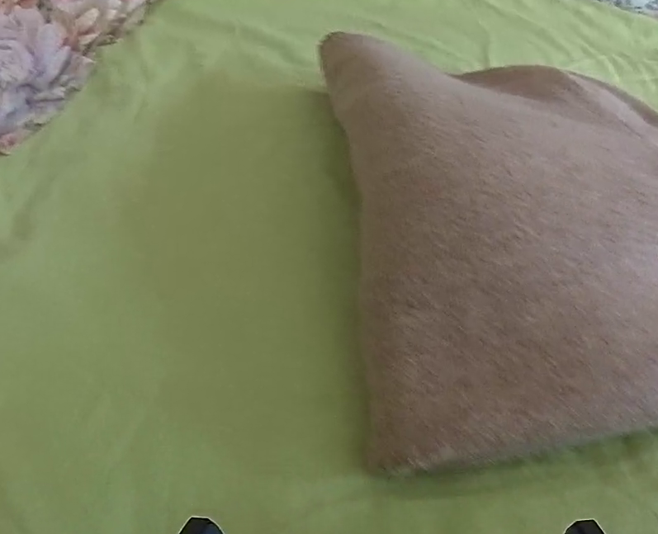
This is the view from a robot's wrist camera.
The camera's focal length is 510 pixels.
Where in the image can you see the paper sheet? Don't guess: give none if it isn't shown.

none

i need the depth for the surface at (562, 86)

11.9 inches

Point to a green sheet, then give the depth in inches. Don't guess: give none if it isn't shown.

(73, 371), 8.6 inches

